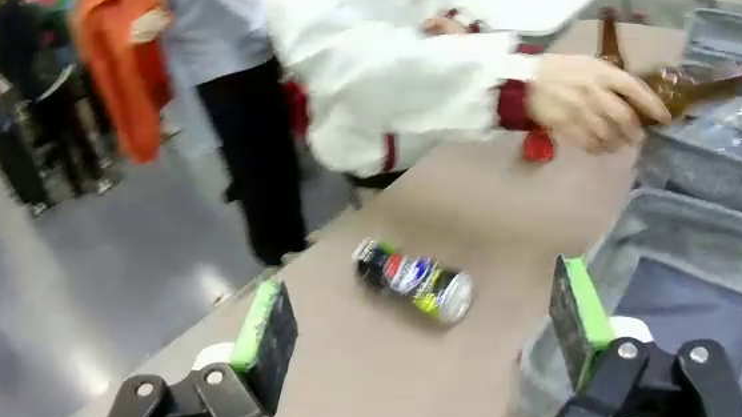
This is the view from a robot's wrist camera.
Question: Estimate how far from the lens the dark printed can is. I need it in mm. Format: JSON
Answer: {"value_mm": 451}

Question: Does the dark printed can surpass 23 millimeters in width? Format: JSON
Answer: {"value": true}

